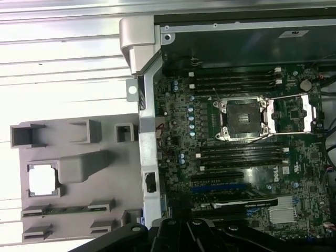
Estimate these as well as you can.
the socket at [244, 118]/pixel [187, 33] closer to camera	pixel [187, 33]
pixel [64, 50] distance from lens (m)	0.377
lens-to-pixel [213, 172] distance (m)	0.355
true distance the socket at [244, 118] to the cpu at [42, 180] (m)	0.359
